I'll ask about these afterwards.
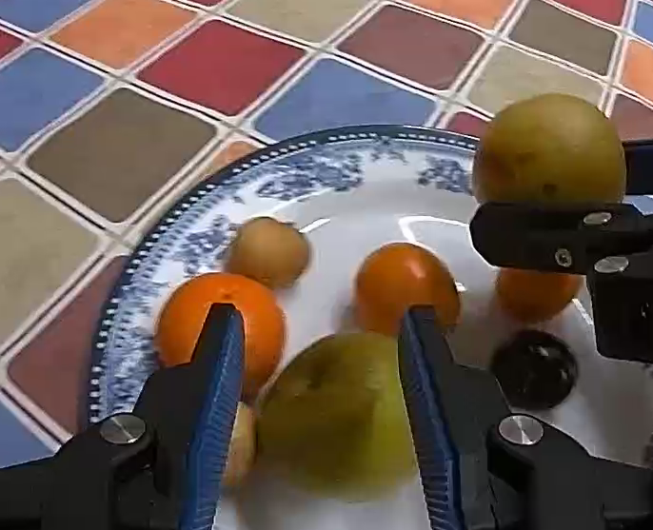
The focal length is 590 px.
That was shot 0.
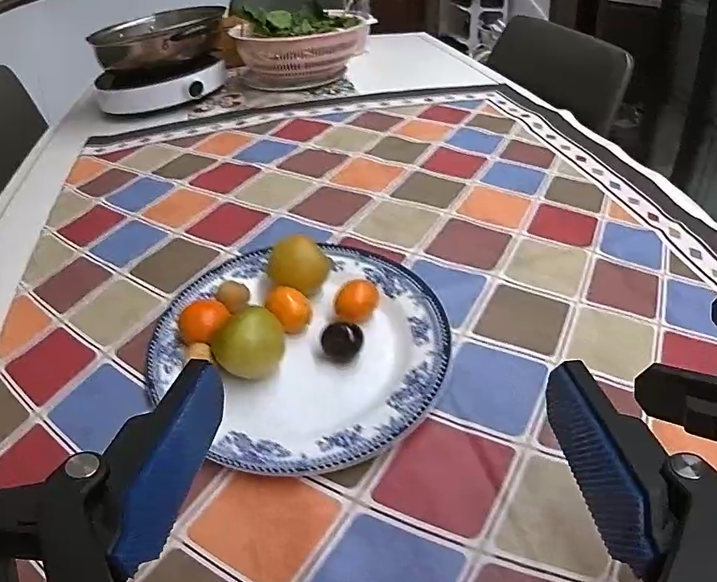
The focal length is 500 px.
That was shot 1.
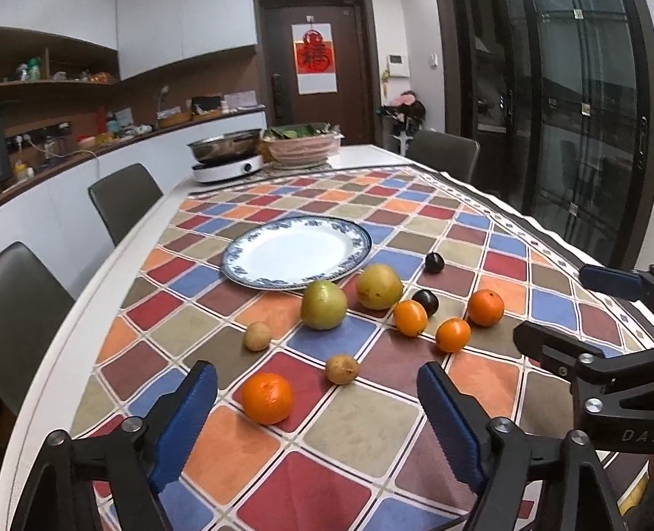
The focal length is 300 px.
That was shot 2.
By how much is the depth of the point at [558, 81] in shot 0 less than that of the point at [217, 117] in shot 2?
150.2 cm
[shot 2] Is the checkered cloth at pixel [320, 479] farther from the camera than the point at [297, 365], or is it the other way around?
the point at [297, 365]
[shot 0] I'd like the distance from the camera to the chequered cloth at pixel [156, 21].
approx. 30.9 cm
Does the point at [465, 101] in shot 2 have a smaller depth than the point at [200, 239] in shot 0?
no
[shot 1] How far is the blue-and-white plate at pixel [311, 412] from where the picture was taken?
approx. 31.1 cm
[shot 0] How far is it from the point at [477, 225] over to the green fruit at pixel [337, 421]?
approx. 6.9 cm
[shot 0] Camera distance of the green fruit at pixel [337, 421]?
approx. 13.9 cm
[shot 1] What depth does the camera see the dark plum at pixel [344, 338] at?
approx. 33.2 cm
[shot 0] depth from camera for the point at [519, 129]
approx. 15.9 cm
